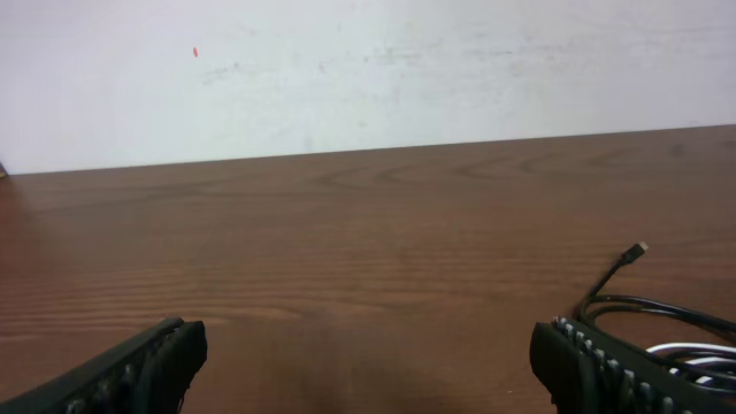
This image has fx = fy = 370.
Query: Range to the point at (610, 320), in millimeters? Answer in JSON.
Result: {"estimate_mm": 299}
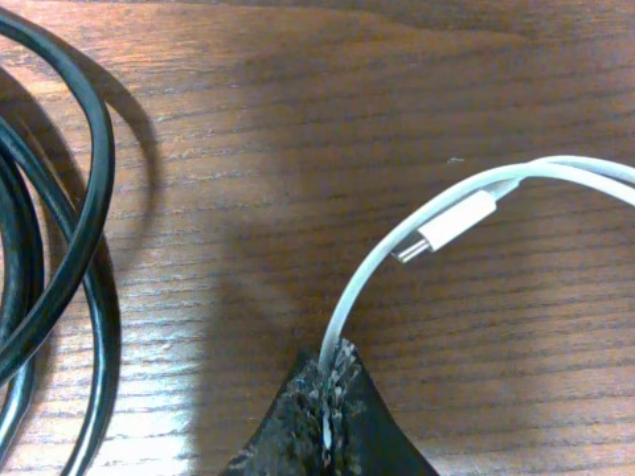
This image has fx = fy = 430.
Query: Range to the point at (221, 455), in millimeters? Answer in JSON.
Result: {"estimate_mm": 99}
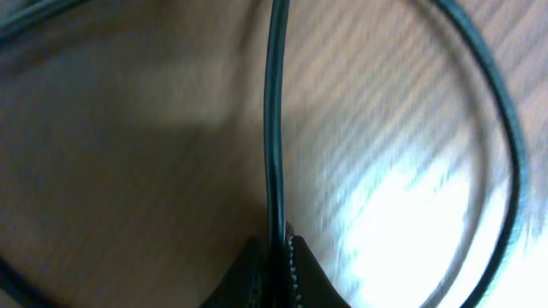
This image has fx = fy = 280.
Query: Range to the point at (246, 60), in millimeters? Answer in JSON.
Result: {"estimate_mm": 94}
